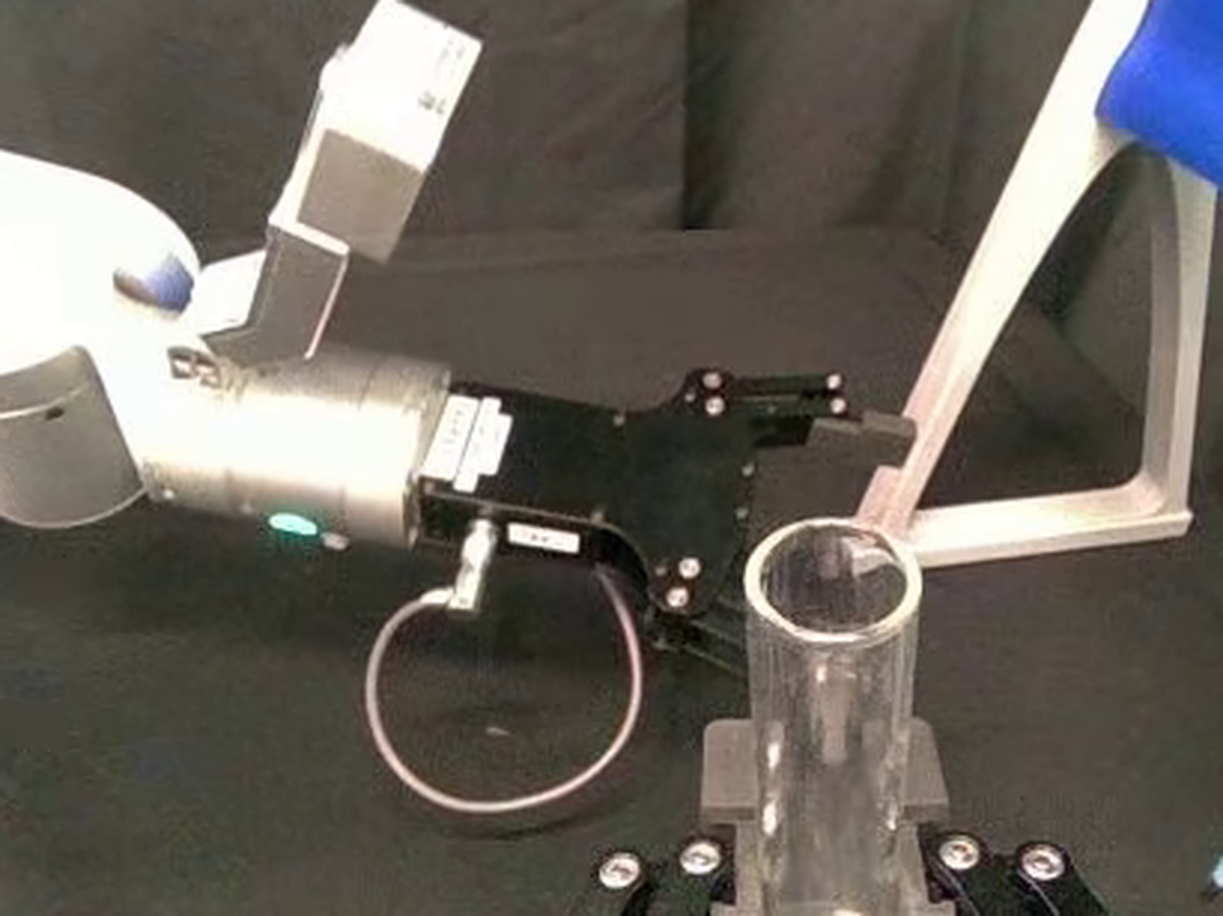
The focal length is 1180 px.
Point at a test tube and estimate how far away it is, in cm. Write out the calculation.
Location: (830, 583)
Opposite edges: (759, 757), (905, 757)
Apparent size = 905 - 759 = 146 px
Physical size ~ 1.6 cm
Depth = focal length * physical size / apparent size = 1180 * 1.6 / 146 = 12.9 cm
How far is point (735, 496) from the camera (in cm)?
35.4
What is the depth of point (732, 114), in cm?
78.9
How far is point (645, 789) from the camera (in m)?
0.399
